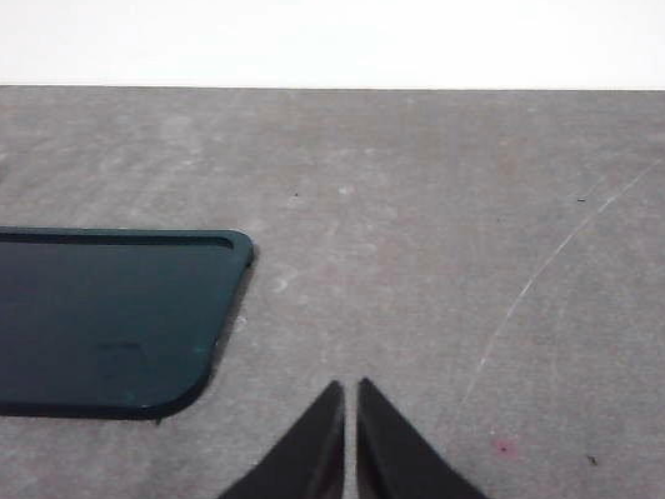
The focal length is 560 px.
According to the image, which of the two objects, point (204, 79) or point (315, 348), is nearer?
point (315, 348)

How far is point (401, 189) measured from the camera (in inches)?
18.11

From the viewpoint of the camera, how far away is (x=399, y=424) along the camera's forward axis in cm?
9.8

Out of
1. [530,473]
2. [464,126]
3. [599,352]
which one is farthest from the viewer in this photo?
[464,126]

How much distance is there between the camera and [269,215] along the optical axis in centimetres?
42.9

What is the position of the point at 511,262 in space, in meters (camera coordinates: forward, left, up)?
(0.367, -0.118, -0.008)

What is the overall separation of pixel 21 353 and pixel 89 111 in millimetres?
409

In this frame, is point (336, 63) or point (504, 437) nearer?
point (504, 437)

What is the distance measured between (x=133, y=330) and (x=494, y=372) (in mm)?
196

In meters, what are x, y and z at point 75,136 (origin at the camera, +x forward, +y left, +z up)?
(0.577, 0.257, 0.112)

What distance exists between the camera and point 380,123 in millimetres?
591

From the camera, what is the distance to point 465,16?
63.7 centimetres

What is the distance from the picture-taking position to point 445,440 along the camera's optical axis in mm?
249

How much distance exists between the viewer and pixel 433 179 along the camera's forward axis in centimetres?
47.4

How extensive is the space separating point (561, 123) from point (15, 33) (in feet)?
2.11

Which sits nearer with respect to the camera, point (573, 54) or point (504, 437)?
point (504, 437)

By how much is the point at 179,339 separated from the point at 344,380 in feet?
0.31

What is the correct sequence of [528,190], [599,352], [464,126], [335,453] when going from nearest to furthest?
[335,453] < [599,352] < [528,190] < [464,126]

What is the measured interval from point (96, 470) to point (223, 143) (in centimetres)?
36.9

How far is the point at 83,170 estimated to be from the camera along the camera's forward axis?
1.665 ft

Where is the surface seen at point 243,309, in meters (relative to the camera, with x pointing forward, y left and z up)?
(0.334, 0.053, -0.036)

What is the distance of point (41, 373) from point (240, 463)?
0.397 ft

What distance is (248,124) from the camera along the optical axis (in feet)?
1.96
